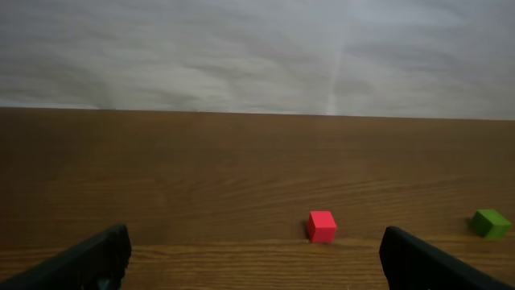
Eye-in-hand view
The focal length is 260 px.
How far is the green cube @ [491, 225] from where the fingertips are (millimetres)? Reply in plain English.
Measured from the fingertips, the green cube @ [491, 225] is 391mm away.

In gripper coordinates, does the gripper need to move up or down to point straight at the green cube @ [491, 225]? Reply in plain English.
For pointing at the green cube @ [491, 225], the required vertical shift in the gripper's own frame is down.

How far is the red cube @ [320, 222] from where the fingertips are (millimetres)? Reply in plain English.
Measured from the fingertips, the red cube @ [320, 222] is 234mm away.

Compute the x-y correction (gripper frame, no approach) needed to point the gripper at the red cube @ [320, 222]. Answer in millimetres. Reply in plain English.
In the gripper frame, pointing the fingers straight at the red cube @ [320, 222] calls for a shift of 71mm right and 145mm down.

